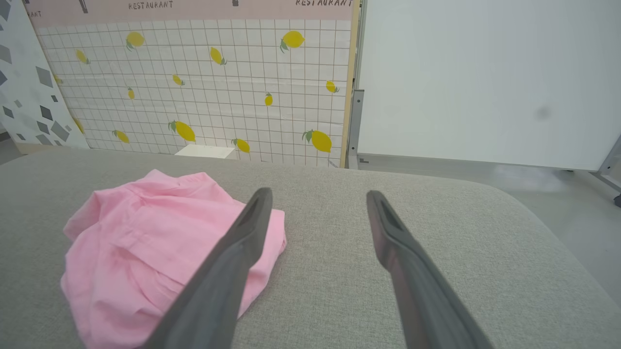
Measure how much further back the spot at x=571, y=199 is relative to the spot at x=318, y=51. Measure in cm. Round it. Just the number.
15
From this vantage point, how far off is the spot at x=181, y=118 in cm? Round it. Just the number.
99
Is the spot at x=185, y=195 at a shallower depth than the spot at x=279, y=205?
Yes.
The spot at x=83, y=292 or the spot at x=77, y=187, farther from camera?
spot at x=77, y=187
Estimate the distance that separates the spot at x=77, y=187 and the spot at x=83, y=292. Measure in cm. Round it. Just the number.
29
